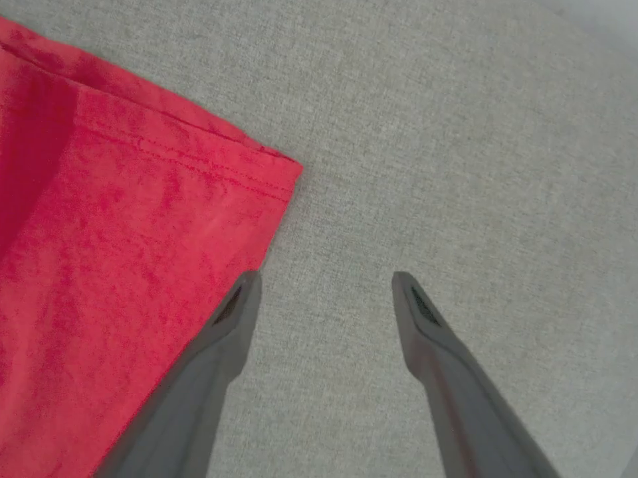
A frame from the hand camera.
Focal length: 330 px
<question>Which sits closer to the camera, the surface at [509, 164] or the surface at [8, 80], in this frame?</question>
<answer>the surface at [8, 80]</answer>
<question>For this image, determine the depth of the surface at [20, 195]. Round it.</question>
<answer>15cm</answer>
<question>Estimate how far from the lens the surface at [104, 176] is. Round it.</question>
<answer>15cm</answer>
